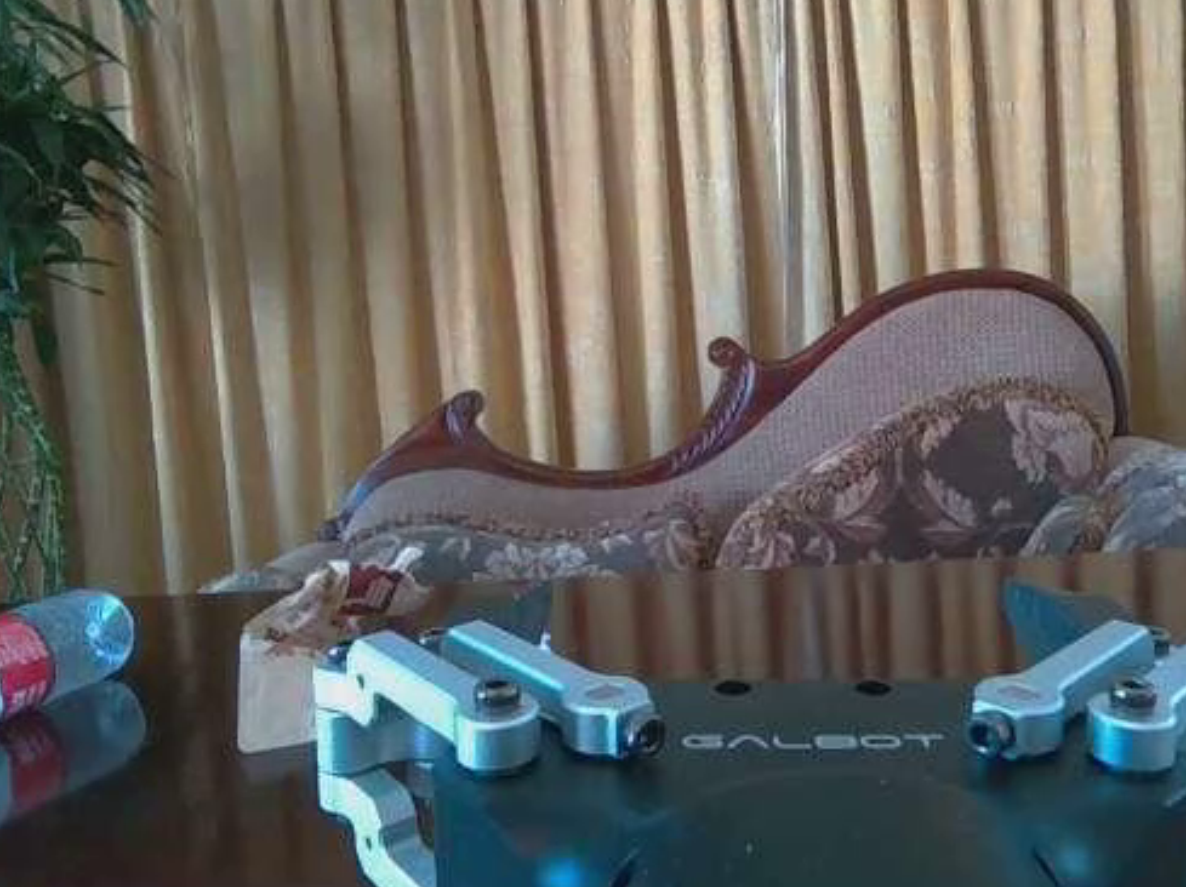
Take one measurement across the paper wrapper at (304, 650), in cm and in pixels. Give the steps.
Physical span ~ 12.2 cm
Edges: (238, 731), (375, 565)
Span in the image = sqrt((375 - 238)**2 + (731 - 565)**2) = 215 px
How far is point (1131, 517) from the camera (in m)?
1.282
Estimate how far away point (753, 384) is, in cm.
202.0
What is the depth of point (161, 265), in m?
2.590
